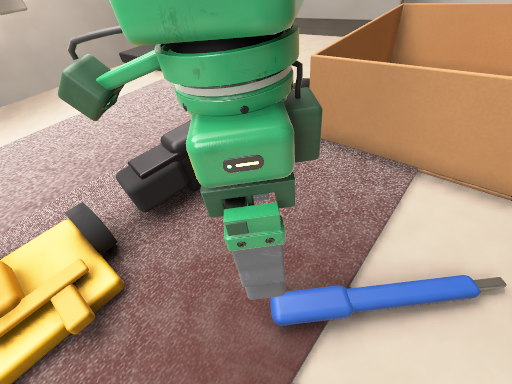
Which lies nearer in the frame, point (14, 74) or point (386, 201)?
point (386, 201)

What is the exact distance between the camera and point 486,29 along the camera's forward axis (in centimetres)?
67.8

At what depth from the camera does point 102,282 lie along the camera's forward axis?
1.159 ft

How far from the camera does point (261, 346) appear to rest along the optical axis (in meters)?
0.300

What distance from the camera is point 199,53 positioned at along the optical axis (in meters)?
0.101

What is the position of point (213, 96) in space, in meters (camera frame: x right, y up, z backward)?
(-0.019, 0.043, -0.115)

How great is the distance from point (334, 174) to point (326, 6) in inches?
58.97

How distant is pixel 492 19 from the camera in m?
0.661

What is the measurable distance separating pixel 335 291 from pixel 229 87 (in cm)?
28.5

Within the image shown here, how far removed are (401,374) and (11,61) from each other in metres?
2.292

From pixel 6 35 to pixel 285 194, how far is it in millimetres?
2196

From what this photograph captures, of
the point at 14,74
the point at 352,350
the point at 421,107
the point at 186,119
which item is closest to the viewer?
the point at 352,350

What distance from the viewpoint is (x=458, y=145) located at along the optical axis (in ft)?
1.393

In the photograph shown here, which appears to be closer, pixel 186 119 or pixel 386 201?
pixel 386 201

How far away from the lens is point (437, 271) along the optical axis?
35.0 cm

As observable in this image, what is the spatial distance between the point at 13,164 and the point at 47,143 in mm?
102

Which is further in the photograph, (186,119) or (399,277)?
(186,119)

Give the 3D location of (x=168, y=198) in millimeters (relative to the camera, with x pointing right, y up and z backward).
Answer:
(-159, -12, -461)

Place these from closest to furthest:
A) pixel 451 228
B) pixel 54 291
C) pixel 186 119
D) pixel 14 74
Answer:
pixel 54 291
pixel 451 228
pixel 186 119
pixel 14 74

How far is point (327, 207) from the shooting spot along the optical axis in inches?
17.54

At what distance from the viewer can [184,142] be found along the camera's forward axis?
17.13 inches

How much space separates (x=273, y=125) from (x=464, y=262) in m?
0.397

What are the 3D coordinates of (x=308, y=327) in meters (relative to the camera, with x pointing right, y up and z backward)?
(0.064, -0.165, -0.309)
